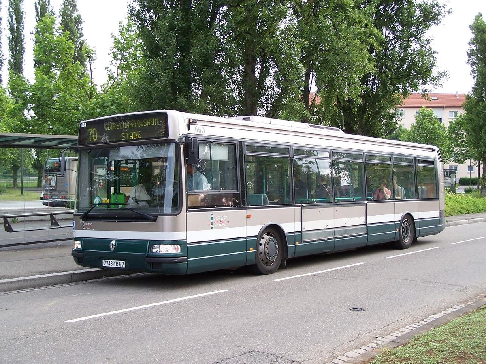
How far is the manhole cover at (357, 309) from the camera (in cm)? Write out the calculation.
Edges: (348, 309), (364, 309)
Physical span ≈ 23.6 cm
Span in the image = 364 − 348 = 16 px
Focal length ≈ 510 px
Depth = focal length × physical span / span in the image = 510 × 23.6 / 16 = 752.2 cm
